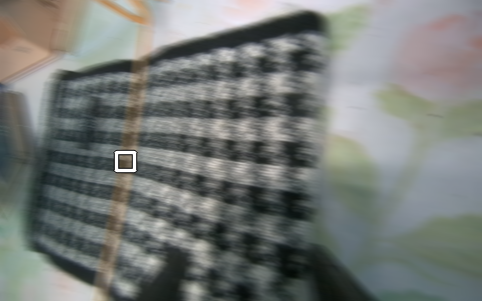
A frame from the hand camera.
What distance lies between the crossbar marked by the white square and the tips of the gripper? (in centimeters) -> 13.8 cm, roughly.
